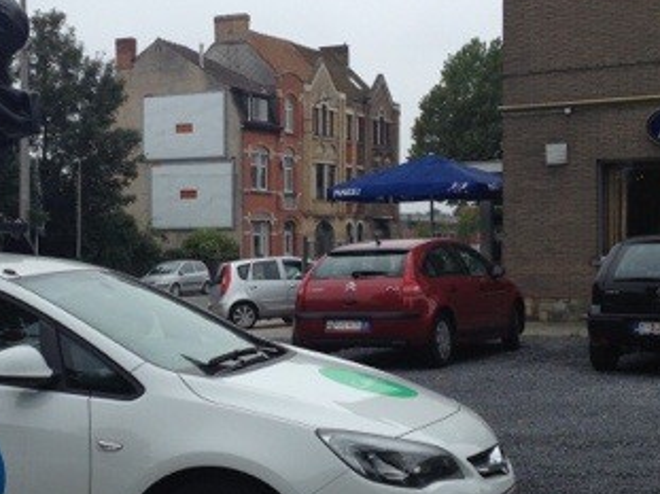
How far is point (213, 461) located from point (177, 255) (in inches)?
2383

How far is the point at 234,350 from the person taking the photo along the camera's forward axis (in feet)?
19.5

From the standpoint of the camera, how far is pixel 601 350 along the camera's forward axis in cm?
1491

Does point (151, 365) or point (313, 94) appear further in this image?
point (313, 94)

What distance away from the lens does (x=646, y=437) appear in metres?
10.3

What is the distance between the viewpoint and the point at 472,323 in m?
16.6

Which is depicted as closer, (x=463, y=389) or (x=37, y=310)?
(x=37, y=310)

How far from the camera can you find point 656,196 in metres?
22.3

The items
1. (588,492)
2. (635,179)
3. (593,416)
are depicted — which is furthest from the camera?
(635,179)

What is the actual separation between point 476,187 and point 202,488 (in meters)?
19.0

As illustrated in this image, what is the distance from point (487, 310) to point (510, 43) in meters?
7.32

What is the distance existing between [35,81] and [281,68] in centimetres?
1696

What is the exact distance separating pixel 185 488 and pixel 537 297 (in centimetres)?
1787

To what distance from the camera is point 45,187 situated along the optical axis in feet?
191

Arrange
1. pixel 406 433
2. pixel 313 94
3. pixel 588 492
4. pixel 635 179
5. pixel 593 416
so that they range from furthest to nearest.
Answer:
1. pixel 313 94
2. pixel 635 179
3. pixel 593 416
4. pixel 588 492
5. pixel 406 433

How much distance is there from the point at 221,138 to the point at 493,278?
50.4 m

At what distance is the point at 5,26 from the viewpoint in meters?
8.59

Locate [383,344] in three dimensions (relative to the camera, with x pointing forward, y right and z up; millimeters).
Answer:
(15576, 600, -1116)

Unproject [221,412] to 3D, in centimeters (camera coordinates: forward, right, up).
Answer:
(512, -41, -63)

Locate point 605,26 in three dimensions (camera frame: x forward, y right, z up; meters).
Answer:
(22.17, 4.39, 3.54)

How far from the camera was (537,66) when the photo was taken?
889 inches

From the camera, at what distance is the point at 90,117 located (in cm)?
5967

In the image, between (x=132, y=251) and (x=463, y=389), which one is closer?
(x=463, y=389)
